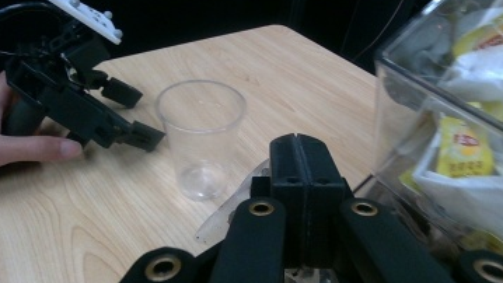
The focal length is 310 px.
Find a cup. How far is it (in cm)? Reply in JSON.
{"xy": [199, 105], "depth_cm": 27.5}
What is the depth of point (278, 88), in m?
0.445
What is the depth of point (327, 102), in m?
0.435
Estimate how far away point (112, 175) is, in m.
0.291
